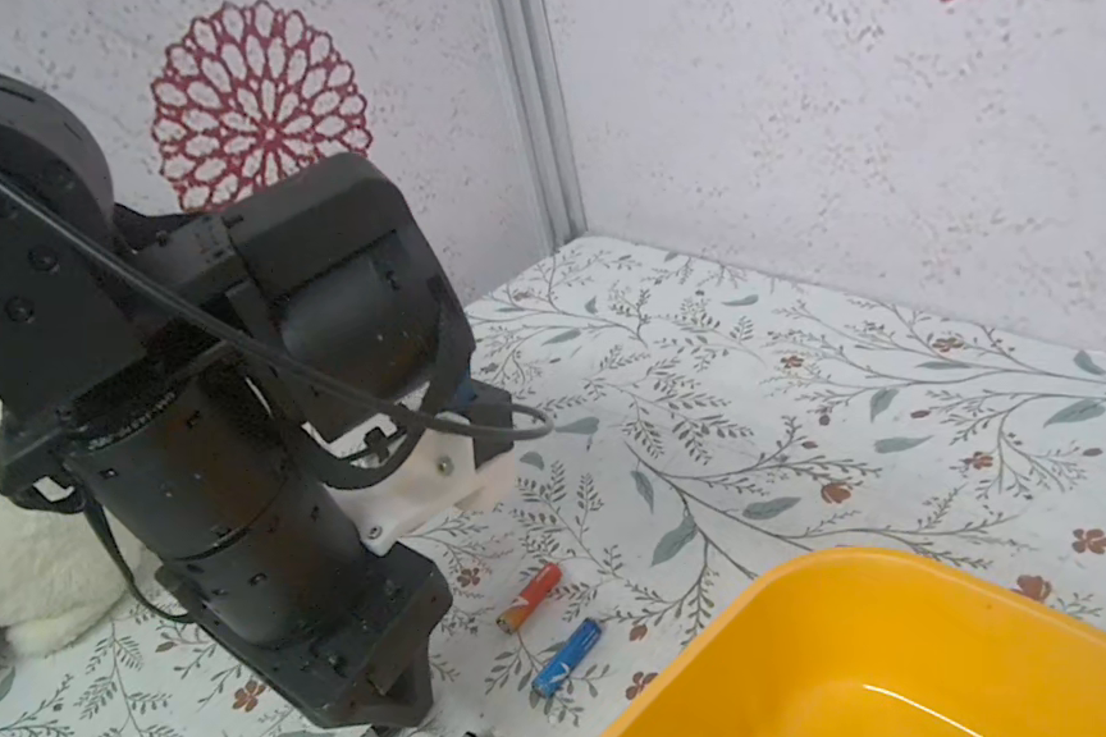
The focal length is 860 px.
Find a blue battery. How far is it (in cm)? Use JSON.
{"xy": [589, 631], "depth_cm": 41.8}
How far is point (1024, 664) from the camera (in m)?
0.31
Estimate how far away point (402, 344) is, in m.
0.25
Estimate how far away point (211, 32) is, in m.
0.60
